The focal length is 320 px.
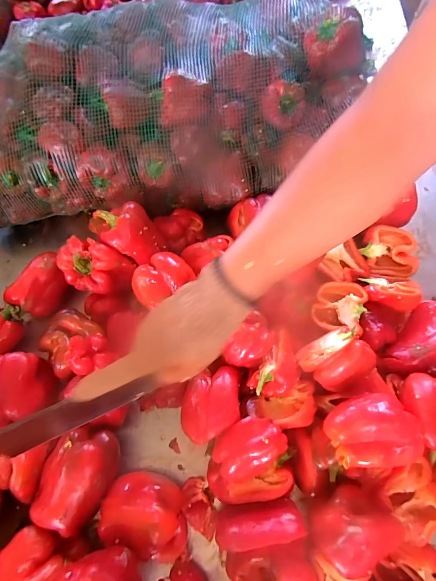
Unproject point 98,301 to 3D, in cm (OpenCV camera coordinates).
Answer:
(-20.5, 1.9, 54.5)

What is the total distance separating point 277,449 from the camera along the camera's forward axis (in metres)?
0.40

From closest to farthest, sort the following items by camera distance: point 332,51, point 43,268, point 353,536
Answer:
1. point 353,536
2. point 43,268
3. point 332,51

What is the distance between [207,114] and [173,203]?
0.555ft

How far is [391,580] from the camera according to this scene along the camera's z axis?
0.42 meters

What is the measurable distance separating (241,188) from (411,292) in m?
0.34

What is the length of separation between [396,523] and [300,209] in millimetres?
412

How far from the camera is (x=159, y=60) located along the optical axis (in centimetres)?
57.9

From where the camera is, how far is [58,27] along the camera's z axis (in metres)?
0.58

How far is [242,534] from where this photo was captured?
39.7 centimetres

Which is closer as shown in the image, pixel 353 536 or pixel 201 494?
pixel 353 536

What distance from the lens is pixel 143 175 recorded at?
58.1 cm

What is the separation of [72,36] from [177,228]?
0.39 metres

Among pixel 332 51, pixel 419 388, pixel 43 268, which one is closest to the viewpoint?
pixel 419 388

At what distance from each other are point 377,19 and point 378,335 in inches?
43.42

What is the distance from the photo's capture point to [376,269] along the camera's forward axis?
2.002 feet

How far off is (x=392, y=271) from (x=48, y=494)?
0.65 m

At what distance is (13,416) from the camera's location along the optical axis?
1.455ft

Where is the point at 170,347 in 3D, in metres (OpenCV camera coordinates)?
(-0.042, 0.049, 0.276)

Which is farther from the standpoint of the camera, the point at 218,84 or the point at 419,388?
the point at 218,84

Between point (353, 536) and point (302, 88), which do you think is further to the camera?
point (302, 88)

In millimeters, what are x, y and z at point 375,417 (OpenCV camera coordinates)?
(192, 155, 385)

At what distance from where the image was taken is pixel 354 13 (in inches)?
22.24
